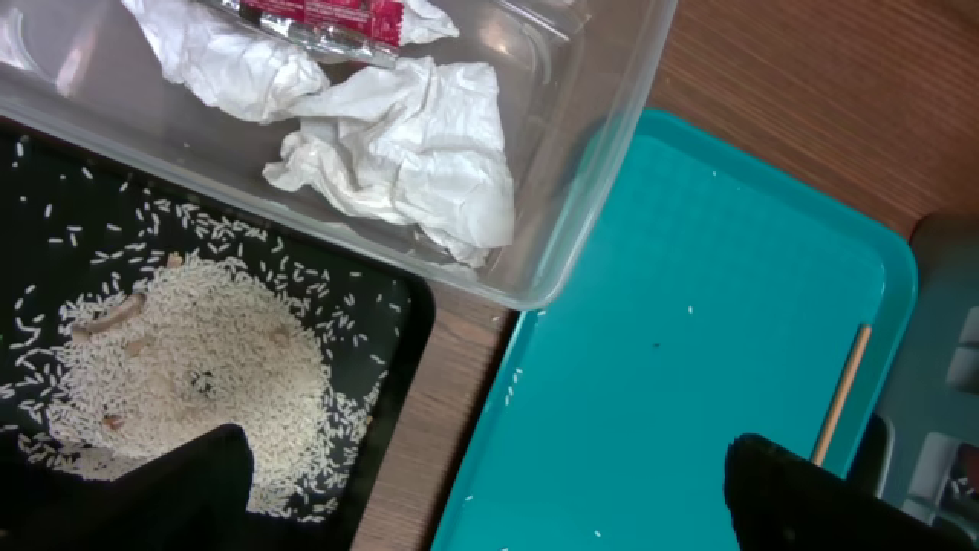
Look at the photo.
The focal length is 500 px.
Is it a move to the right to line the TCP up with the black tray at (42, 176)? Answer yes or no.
No.
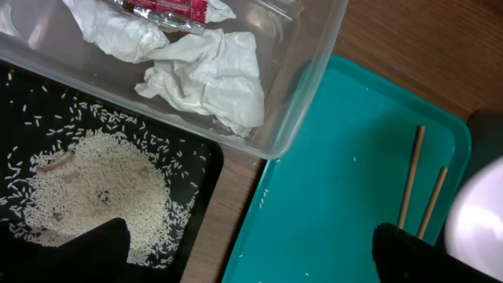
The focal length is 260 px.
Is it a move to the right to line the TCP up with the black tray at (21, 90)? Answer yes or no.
No.
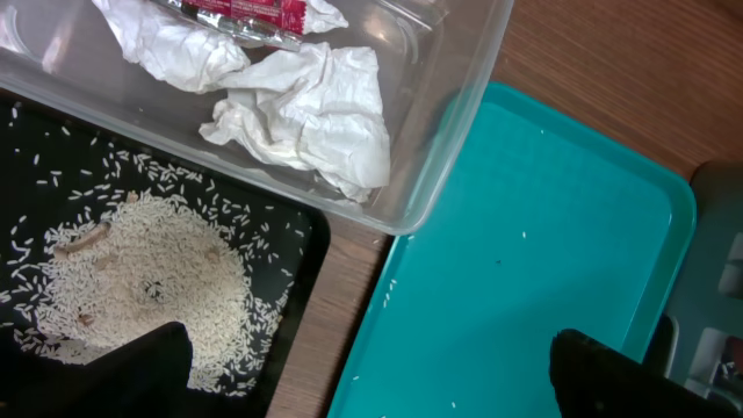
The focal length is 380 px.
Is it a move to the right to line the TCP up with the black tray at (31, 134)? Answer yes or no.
No.
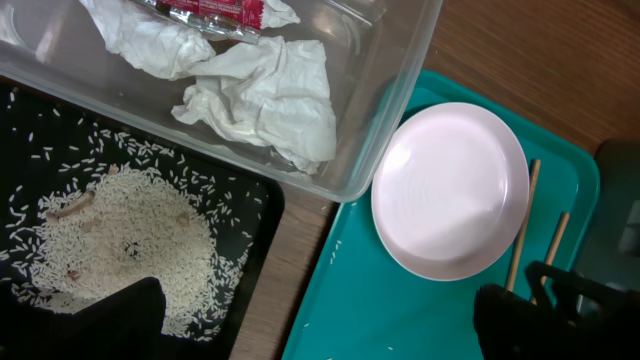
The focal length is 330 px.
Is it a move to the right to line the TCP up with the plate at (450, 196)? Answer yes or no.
Yes.
